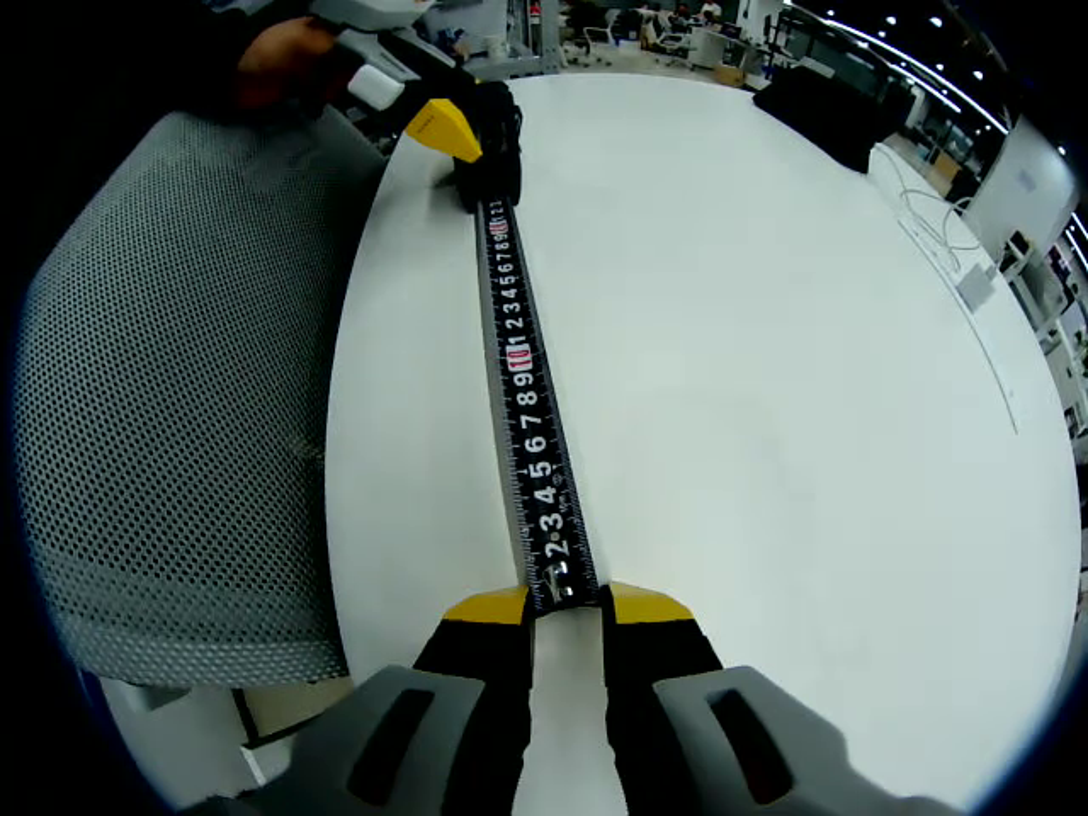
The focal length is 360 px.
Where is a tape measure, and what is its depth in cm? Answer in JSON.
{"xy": [534, 459], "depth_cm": 13.8}
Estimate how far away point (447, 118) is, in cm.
14.1
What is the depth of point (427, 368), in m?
0.167
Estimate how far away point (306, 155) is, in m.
0.180
